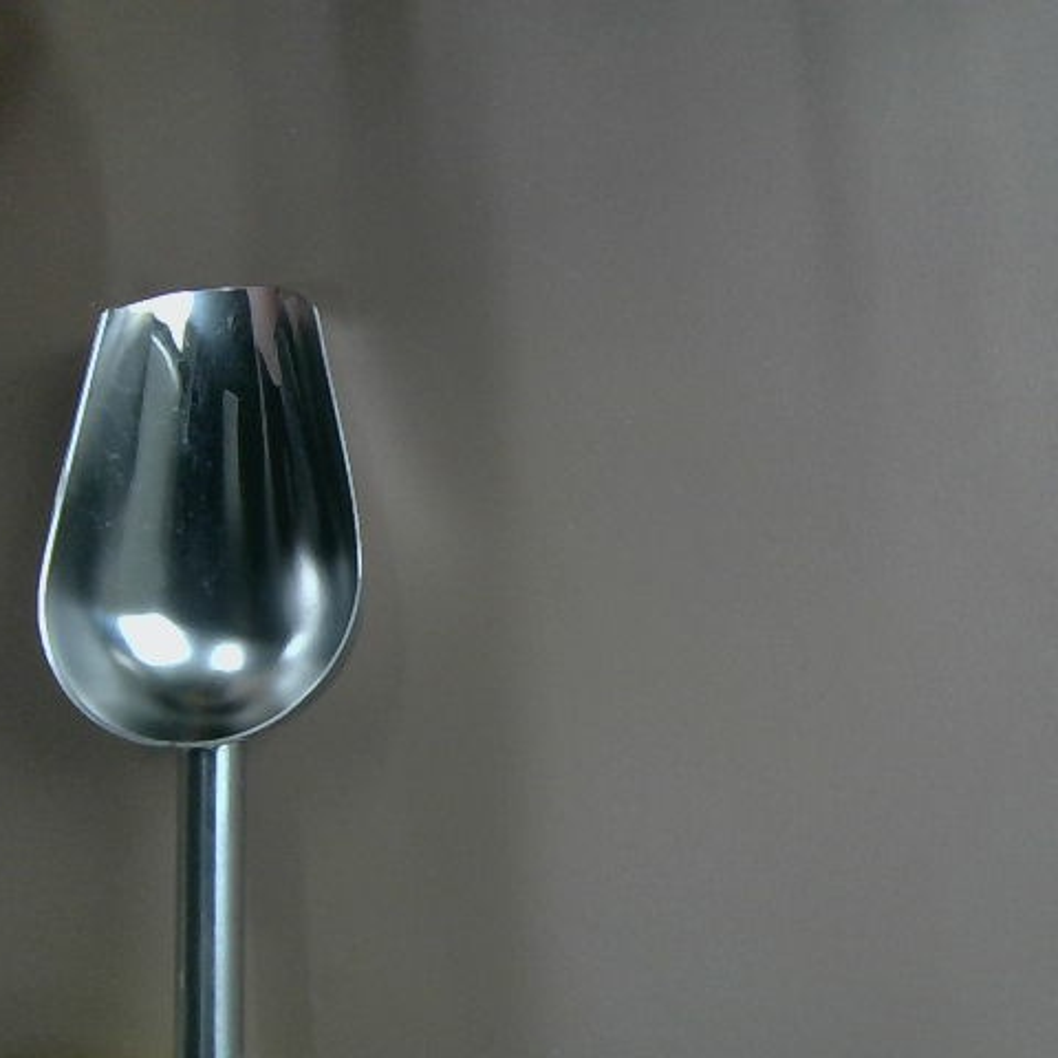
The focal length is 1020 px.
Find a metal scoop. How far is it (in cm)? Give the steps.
Pixel: (203, 532)
Edges: (41, 632), (314, 692)
Apparent size = sqrt((314 - 41)^2 + (692 - 632)^2) = 280 px
Actual size: about 8.2 cm
Depth = focal length * actual size / apparent size = 1020 * 8.2 / 280 = 29.9 cm
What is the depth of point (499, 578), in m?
0.345
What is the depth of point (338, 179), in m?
0.342
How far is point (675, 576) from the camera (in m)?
0.345
